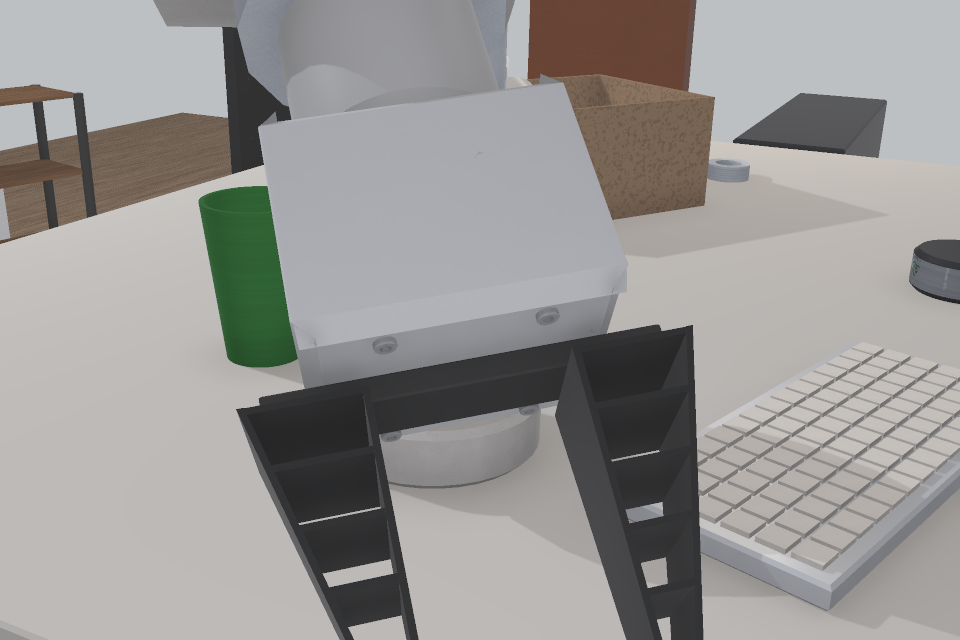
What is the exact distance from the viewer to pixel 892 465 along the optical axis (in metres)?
0.57

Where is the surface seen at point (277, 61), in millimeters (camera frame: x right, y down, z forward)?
(-55, -71, 287)

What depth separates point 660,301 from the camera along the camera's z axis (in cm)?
86.6

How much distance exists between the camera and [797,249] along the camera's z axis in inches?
39.99

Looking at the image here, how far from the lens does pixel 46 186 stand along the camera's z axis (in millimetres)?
2436

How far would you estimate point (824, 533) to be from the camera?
505 millimetres

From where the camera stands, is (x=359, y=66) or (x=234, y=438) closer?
(x=359, y=66)

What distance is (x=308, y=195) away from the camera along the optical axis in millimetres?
219

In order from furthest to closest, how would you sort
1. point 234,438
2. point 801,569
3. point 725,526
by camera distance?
point 234,438, point 725,526, point 801,569

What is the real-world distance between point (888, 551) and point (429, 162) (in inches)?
15.26

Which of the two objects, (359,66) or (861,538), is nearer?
(359,66)

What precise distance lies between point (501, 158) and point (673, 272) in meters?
0.73

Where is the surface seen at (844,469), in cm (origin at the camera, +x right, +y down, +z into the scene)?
(19.8, 8.1, 56.7)

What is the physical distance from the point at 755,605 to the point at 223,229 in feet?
1.32

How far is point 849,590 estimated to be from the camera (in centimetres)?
48.6

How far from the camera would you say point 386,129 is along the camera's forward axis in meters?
0.23

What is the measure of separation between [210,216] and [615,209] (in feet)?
1.74
